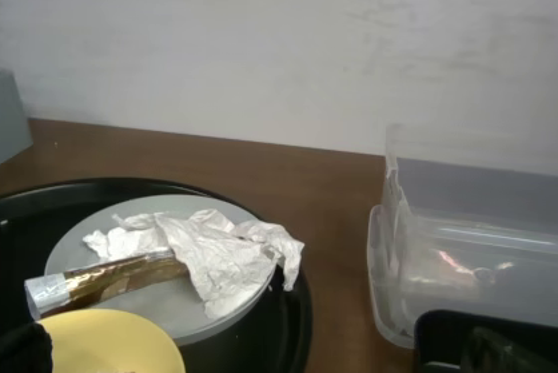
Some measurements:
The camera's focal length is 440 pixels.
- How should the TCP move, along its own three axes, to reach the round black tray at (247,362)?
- 5 mm to the left, then 156 mm down, then 145 mm forward
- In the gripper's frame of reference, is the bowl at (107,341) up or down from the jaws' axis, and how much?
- 120 mm down
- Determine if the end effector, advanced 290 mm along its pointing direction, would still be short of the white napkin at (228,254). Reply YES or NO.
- NO
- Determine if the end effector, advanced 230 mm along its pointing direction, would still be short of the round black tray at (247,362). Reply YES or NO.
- NO
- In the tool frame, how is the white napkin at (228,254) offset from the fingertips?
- 20 mm to the left, then 107 mm down, then 201 mm forward
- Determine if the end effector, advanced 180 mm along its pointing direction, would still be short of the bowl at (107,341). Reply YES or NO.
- NO
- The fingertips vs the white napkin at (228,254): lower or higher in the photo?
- lower
